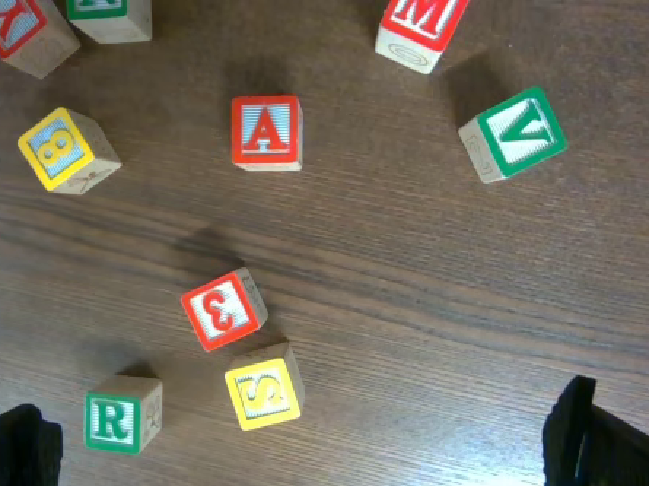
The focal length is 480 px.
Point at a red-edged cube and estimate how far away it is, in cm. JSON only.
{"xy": [225, 307], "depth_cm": 22.6}
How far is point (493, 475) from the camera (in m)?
0.247
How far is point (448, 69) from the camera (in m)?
0.232
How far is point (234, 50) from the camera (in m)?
0.244
